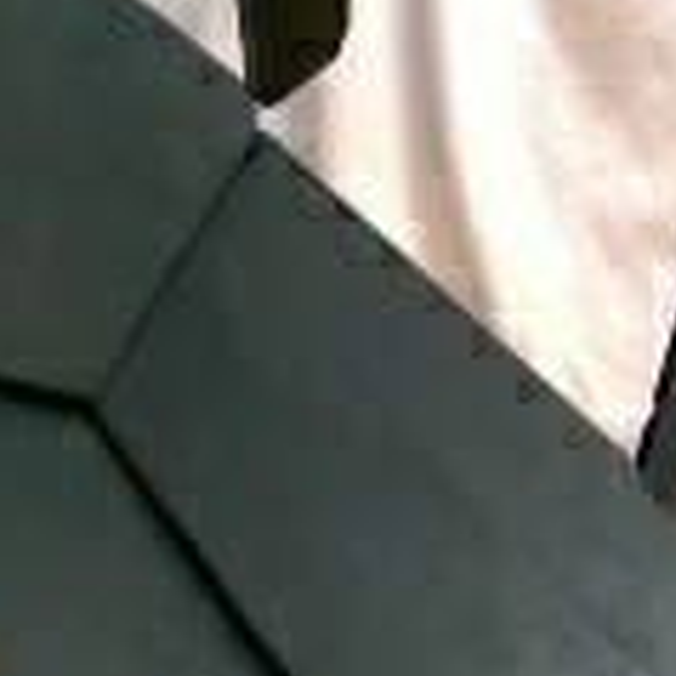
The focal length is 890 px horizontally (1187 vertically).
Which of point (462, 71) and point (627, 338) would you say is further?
point (462, 71)

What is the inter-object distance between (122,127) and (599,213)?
31.7cm

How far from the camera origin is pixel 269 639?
0.41 metres

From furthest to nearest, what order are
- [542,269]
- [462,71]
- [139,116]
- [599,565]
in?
1. [462,71]
2. [542,269]
3. [139,116]
4. [599,565]

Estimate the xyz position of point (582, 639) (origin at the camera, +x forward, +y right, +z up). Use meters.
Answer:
(0.402, 0.114, -0.105)

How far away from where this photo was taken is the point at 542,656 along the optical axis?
39.8 centimetres

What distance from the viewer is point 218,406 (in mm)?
501

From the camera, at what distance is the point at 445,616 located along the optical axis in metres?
0.41

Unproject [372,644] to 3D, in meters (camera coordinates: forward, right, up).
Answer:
(0.408, 0.016, -0.107)

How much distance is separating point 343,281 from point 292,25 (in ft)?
1.31

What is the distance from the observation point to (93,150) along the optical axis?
1.753 feet

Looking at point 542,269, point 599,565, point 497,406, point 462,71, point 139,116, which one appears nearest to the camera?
point 599,565

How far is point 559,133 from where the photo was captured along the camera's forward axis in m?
0.64

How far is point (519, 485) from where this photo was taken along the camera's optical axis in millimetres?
456

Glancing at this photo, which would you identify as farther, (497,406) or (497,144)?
(497,144)

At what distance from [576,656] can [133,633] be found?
197 mm

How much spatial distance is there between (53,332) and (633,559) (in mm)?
318

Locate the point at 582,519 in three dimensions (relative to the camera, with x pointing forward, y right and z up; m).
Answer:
(0.442, 0.125, -0.070)

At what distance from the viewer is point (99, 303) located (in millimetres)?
525

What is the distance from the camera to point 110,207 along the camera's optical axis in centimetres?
54.0

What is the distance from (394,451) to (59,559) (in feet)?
0.58

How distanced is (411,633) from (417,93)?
374 mm

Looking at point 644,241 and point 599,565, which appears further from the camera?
point 644,241
